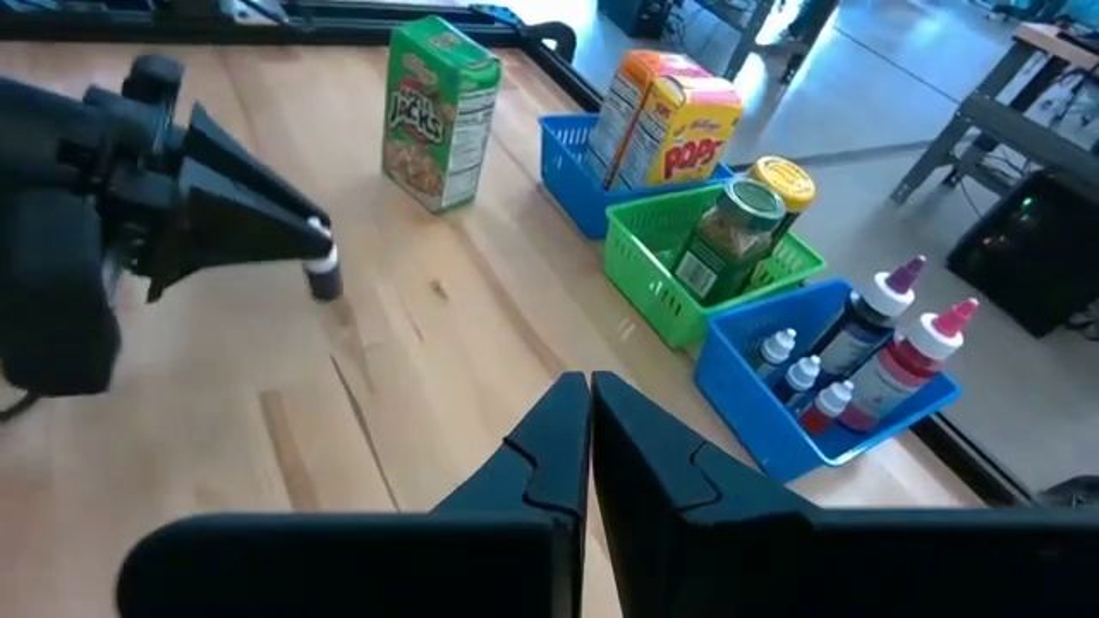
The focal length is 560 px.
Give me the width of the small bottle at 905,363, please. Use centimeters.
Answer: 3.1 centimeters
Estimate depth: the green-lidded jar at 727,246. Use centimeters.
Answer: 37.7 centimeters
Give the 3D distance separating the small bottle at 905,363 and the green-lidded jar at 727,246. Use centimeters.
Answer: 13.2 centimeters
I'm curious how long the small bottle at 905,363 is. Use centimeters.
Answer: 11.5 centimeters
